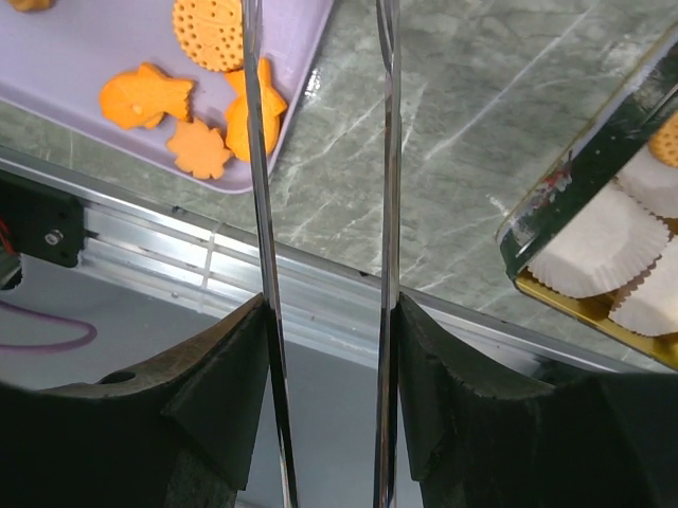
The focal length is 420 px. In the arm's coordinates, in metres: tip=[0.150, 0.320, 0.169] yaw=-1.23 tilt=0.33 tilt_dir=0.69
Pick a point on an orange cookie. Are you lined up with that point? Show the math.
Orange cookie: at (208, 25)
Spot straight below the gripper: (369, 154)
Gap right in the picture ≈ -0.091 m
Gap up in the picture ≈ 0.079 m
Picture right, in the arm's axes = (cos(yaw), sin(yaw)) = (cos(-1.23), sin(-1.23)) = (0.334, -0.942)
Picture up, in the arm's axes = (-sin(yaw), cos(yaw)) = (0.942, 0.334)
Move = gap right × picture right + gap up × picture up = -0.091 × (0.334, -0.942) + 0.079 × (0.942, 0.334) = (0.044, 0.112) m
Target = tip + move = (0.150, 0.320) + (0.044, 0.112) = (0.194, 0.432) m
Distance to move = √(0.044² + 0.112²) = 0.120 m
Lined up (within 0.02 m)? 0.120 ≥ 0.02, so no
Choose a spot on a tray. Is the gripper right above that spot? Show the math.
Tray: at (59, 52)
Spot straight below the gripper: (369, 154)
Gap right in the picture ≈ -0.196 m
Gap up in the picture ≈ 0.064 m
Picture right, in the arm's axes = (cos(yaw), sin(yaw)) = (cos(-1.23), sin(-1.23)) = (0.334, -0.942)
Picture up, in the arm's axes = (-sin(yaw), cos(yaw)) = (0.942, 0.334)
Move = gap right × picture right + gap up × picture up = -0.196 × (0.334, -0.942) + 0.064 × (0.942, 0.334) = (-0.005, 0.206) m
Target = tip + move = (0.150, 0.320) + (-0.005, 0.206) = (0.145, 0.526) m
Distance to move = √((-0.005)² + 0.206²) = 0.206 m
Lined up (within 0.02 m)? 0.206 ≥ 0.02, so no
